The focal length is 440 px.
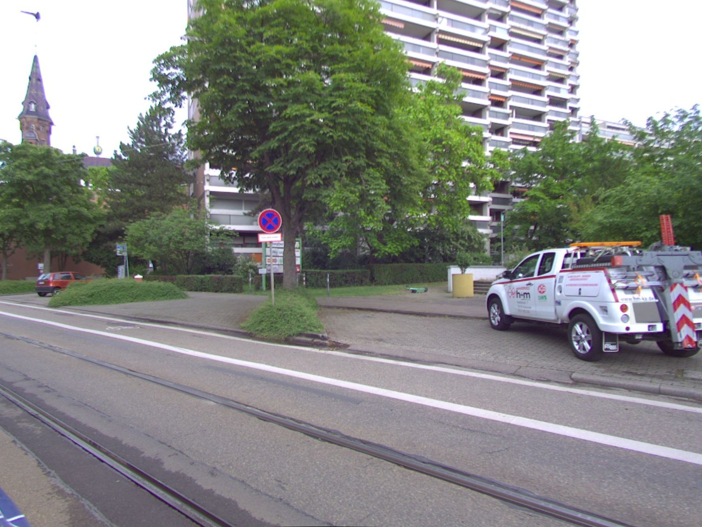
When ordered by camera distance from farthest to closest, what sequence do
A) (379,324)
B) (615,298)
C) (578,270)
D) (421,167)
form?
1. (421,167)
2. (379,324)
3. (578,270)
4. (615,298)

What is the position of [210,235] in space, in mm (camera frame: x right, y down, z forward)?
(-9313, -1797, 28475)

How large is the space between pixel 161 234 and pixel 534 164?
93.5 feet

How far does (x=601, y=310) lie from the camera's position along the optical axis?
690cm

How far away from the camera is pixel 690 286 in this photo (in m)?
6.57

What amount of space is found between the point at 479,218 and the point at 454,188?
43.5ft

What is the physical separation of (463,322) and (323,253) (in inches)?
692

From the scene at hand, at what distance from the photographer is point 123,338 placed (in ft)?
32.3

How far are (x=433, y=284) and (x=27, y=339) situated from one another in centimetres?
2242

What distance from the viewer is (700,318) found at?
6.56 m

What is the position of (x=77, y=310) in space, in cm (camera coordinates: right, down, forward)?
(-1118, 188, 1731)

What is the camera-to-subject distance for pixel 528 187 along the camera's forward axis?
3900cm

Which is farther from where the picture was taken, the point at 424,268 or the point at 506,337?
the point at 424,268

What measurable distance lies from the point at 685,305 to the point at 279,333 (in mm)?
7353

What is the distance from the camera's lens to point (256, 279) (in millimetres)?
23228

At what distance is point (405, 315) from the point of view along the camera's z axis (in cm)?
1351

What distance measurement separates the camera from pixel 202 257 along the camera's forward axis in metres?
29.4

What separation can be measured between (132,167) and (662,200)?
1318 inches

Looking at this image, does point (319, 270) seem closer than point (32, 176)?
Yes

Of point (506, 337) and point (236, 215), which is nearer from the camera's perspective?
point (506, 337)

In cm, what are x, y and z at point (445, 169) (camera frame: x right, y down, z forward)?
(545, -533, 2580)

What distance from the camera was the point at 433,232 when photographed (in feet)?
92.8

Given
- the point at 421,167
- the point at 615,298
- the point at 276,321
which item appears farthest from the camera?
the point at 421,167
